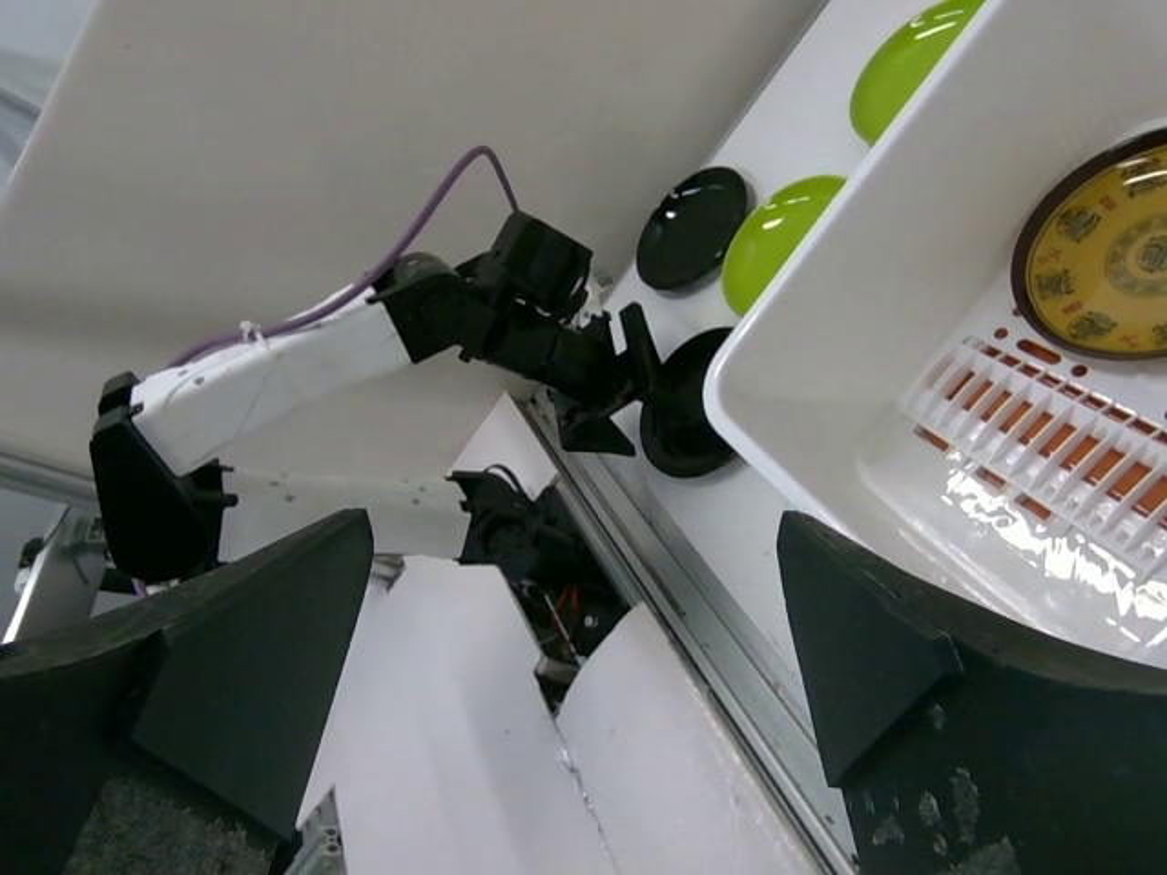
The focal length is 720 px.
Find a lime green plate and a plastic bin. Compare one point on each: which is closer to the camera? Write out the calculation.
Lime green plate: at (779, 223), depth: about 68.7 cm
Plastic bin: at (877, 387), depth: about 49.9 cm
Compare the depths: 49.9 < 68.7
Closer to the camera: plastic bin
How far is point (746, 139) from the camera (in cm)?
78.5
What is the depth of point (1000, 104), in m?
0.425
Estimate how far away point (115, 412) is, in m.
0.473
